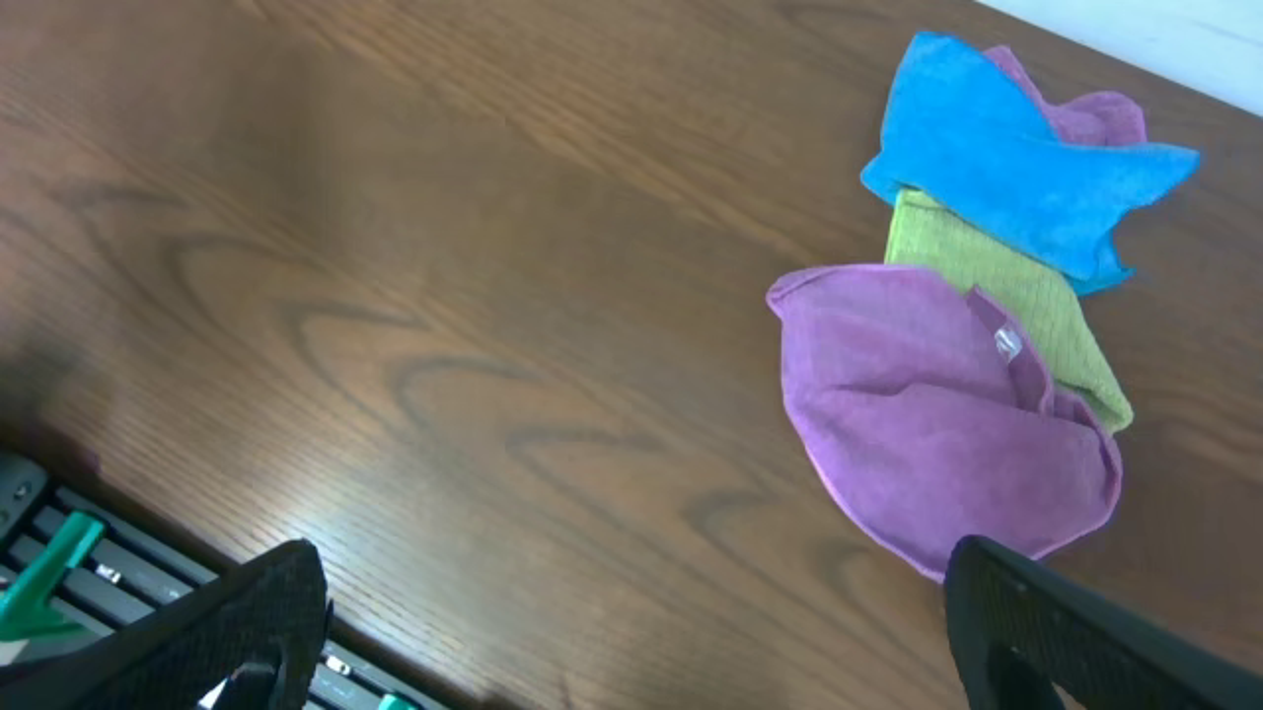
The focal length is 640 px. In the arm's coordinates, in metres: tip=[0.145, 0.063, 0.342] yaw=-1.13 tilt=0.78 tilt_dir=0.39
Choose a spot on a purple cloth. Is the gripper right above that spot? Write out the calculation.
Purple cloth: at (958, 450)
Where the gripper would land: (601, 585)
Offset right in the image ≈ 0.241 m
Offset up in the image ≈ 0.087 m
Image right, in the arm's axes = (cos(yaw), sin(yaw)) = (cos(-1.13), sin(-1.13)) = (0.427, -0.904)
Image up, in the arm's axes = (-sin(yaw), cos(yaw)) = (0.904, 0.427)
Move = offset right × image right + offset up × image up = 0.241 × (0.427, -0.904) + 0.087 × (0.904, 0.427) = (0.182, -0.181) m
New position = tip + move = (0.145, 0.063) + (0.182, -0.181) = (0.327, -0.118) m
Length of the move = √(0.182² + (-0.181)²) = 0.257 m
Lined up (within 0.02 m)? 0.257 ≥ 0.02, so no
